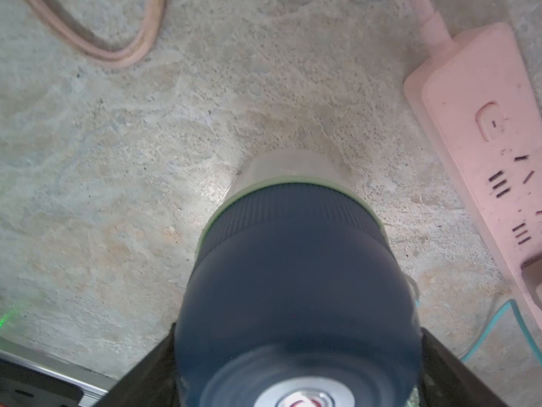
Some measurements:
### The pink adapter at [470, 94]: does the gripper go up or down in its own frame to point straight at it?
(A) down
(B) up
B

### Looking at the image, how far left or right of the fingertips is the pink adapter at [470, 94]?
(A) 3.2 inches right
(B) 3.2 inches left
A

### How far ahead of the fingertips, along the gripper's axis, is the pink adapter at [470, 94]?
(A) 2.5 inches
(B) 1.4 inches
A

